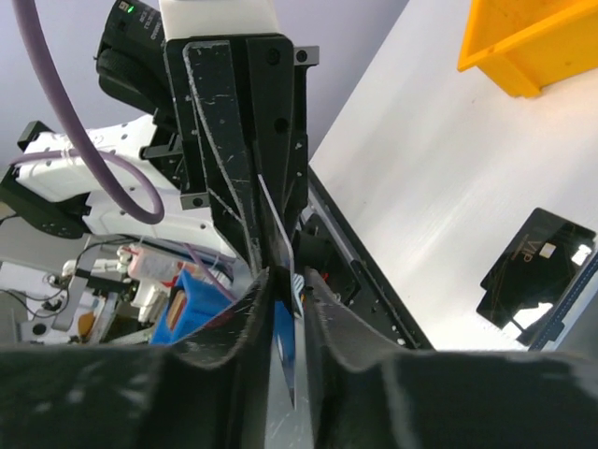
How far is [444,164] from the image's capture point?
0.424m

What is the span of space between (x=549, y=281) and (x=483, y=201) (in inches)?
4.11

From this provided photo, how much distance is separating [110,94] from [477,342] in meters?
0.362

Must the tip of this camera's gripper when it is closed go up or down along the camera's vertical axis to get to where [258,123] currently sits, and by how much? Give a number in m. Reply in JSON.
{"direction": "up", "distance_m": 0.069}

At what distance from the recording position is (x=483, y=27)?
13.81 inches

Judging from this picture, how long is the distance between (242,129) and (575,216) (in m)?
0.274

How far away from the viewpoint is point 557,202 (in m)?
0.302

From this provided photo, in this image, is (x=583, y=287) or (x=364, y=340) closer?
(x=364, y=340)

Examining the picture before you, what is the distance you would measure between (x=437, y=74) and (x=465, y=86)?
0.065 meters

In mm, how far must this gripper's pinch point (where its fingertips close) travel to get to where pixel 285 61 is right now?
102

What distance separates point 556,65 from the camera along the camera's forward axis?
317mm

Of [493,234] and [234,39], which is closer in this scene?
[234,39]

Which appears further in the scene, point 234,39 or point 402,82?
point 402,82

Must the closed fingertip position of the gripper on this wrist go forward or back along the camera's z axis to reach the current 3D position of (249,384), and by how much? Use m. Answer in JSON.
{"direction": "back", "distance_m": 0.089}

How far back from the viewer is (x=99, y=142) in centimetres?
35.5

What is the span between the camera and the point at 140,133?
0.339 meters

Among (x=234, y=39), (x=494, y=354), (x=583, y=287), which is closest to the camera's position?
(x=494, y=354)

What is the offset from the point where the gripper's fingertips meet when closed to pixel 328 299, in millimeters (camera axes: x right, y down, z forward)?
(12, 1, -41)

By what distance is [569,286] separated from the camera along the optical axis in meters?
0.270

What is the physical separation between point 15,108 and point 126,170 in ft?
1.414

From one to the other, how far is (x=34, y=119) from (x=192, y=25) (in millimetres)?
609

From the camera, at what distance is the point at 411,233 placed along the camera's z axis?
431mm

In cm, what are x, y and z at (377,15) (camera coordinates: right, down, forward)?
(14.7, -39.9, 68.3)

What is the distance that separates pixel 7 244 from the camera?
7.371 ft

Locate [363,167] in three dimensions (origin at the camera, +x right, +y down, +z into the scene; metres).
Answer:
(0.100, -0.092, 0.563)

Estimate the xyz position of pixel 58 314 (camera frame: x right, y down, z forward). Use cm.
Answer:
(-46.4, 16.8, 69.8)

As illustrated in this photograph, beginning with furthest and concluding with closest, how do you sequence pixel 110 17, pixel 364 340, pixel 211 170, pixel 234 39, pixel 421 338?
pixel 421 338, pixel 110 17, pixel 211 170, pixel 234 39, pixel 364 340
